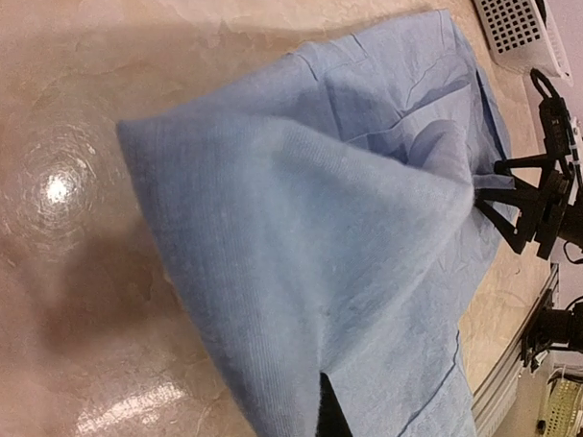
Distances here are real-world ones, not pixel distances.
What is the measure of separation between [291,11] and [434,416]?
14.06 inches

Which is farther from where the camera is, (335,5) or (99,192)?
(335,5)

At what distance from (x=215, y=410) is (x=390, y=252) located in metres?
0.127

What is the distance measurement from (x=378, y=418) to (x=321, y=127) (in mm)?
208

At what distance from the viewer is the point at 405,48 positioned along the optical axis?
0.258 m

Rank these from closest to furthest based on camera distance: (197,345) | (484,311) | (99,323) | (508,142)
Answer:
(99,323)
(197,345)
(484,311)
(508,142)

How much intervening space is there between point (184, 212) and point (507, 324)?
0.463 metres

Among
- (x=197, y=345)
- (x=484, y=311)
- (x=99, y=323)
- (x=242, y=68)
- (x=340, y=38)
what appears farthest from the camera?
(x=484, y=311)

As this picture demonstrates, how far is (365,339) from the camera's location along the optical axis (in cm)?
19.2

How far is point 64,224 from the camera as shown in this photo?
123 mm

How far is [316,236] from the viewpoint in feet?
0.504

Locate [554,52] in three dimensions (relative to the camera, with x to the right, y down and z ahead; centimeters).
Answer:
(51.2, -32.6, 46.5)

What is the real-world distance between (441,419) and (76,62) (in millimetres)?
392

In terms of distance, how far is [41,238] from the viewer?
0.117 m

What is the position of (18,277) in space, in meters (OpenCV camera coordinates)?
(-0.115, 0.025, 0.109)

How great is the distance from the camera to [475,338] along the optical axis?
1.072 ft

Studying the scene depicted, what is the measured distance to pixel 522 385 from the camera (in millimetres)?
453

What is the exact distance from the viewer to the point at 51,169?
120 mm

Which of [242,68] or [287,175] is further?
[242,68]

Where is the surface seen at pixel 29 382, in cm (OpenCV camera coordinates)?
(-11.6, 7.2, 10.6)

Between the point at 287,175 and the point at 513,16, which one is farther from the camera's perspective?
the point at 513,16

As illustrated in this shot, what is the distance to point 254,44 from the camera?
182mm

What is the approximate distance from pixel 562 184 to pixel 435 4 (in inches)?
10.03
